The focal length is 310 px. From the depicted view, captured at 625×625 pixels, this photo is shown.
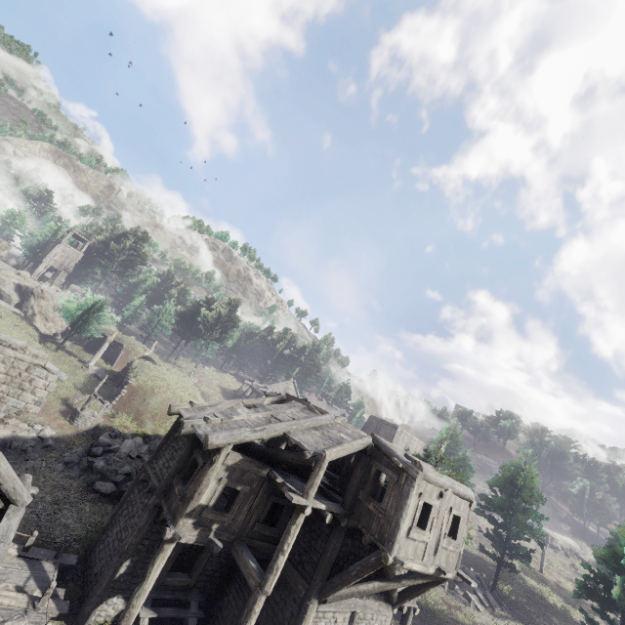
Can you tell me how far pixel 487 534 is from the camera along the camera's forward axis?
25.6 meters

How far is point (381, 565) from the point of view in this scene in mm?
10281

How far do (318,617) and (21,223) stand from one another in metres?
88.8

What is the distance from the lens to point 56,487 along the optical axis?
53.2ft

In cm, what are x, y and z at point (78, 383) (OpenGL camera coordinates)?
(-2080, -630, -2780)

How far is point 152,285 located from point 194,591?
58.7 metres

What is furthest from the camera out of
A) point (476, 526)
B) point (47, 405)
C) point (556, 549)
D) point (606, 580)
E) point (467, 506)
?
point (556, 549)

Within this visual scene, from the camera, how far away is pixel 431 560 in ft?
37.9

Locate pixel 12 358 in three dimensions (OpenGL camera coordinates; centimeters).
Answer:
(-1496, -231, -1557)

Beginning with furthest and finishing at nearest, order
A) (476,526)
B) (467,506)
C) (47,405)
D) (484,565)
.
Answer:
(476,526)
(484,565)
(47,405)
(467,506)

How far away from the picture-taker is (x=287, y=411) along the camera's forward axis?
15672 millimetres

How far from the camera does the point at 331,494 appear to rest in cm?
1280

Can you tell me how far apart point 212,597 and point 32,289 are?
41144 mm

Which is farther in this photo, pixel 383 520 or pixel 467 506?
pixel 467 506

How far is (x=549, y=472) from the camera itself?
254 ft

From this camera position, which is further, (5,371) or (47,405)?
(47,405)

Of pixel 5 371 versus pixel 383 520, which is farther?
pixel 5 371

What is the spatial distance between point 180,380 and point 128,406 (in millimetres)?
6536

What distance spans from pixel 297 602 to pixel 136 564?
6343 millimetres

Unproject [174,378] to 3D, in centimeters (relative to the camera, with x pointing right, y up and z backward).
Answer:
(-1405, -670, -3177)

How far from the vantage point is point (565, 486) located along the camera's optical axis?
70.7 meters

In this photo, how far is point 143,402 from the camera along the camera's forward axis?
87.3ft

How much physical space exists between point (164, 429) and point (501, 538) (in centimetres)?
2933
